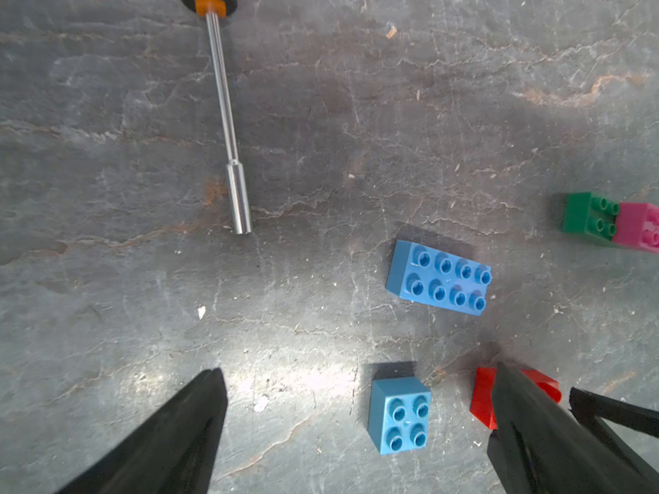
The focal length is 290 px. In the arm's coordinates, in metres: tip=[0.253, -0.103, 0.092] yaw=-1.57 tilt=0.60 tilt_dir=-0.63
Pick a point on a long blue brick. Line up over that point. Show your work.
Long blue brick: pixel (438, 279)
Where the gripper would land: (302, 318)
Error right in the picture ≈ 0.080 m
Error up in the picture ≈ 0.019 m
Picture right, in the arm's axes = (cos(yaw), sin(yaw)) = (cos(-1.57), sin(-1.57)) = (0.001, -1.000)
Picture up, in the arm's axes = (-sin(yaw), cos(yaw)) = (1.000, 0.001)
Move = error right × picture right + error up × picture up = 0.080 × (0.001, -1.000) + 0.019 × (1.000, 0.001) = (0.019, -0.080) m
New position = tip + move = (0.253, -0.103) + (0.019, -0.080) = (0.272, -0.183) m
Distance to move = √(0.019² + (-0.080)²) = 0.082 m
Lined up to begin with (within 0.02 m)? 0.082 ≥ 0.02, so no
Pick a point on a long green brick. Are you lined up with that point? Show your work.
Long green brick: pixel (589, 218)
Where the gripper would land: (302, 318)
Error right in the picture ≈ 0.223 m
Error up in the picture ≈ 0.054 m
Picture right, in the arm's axes = (cos(yaw), sin(yaw)) = (cos(-1.57), sin(-1.57)) = (0.001, -1.000)
Picture up, in the arm's axes = (-sin(yaw), cos(yaw)) = (1.000, 0.001)
Move = error right × picture right + error up × picture up = 0.223 × (0.001, -1.000) + 0.054 × (1.000, 0.001) = (0.054, -0.223) m
New position = tip + move = (0.253, -0.103) + (0.054, -0.223) = (0.307, -0.326) m
Distance to move = √(0.054² + (-0.223)²) = 0.229 m
Lined up (within 0.02 m)? 0.229 ≥ 0.02, so no
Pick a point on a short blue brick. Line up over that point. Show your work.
Short blue brick: pixel (400, 414)
Where the gripper would land: (302, 318)
Error right in the picture ≈ 0.053 m
Error up in the picture ≈ -0.053 m
Picture right, in the arm's axes = (cos(yaw), sin(yaw)) = (cos(-1.57), sin(-1.57)) = (0.001, -1.000)
Picture up, in the arm's axes = (-sin(yaw), cos(yaw)) = (1.000, 0.001)
Move = error right × picture right + error up × picture up = 0.053 × (0.001, -1.000) + (-0.053) × (1.000, 0.001) = (-0.053, -0.053) m
New position = tip + move = (0.253, -0.103) + (-0.053, -0.053) = (0.200, -0.156) m
Distance to move = √((-0.053)² + (-0.053)²) = 0.075 m
Lined up to begin with (within 0.02 m)? 0.075 ≥ 0.02, so no
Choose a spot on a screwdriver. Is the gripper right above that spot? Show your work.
Screwdriver: pixel (224, 105)
Where the gripper would land: (302, 318)
Error right in the picture ≈ -0.040 m
Error up in the picture ≈ 0.106 m
Picture right, in the arm's axes = (cos(yaw), sin(yaw)) = (cos(-1.57), sin(-1.57)) = (0.001, -1.000)
Picture up, in the arm's axes = (-sin(yaw), cos(yaw)) = (1.000, 0.001)
Move = error right × picture right + error up × picture up = -0.040 × (0.001, -1.000) + 0.106 × (1.000, 0.001) = (0.106, 0.040) m
New position = tip + move = (0.253, -0.103) + (0.106, 0.040) = (0.359, -0.063) m
Distance to move = √(0.106² + 0.040²) = 0.113 m
Lined up (within 0.02 m)? 0.113 ≥ 0.02, so no
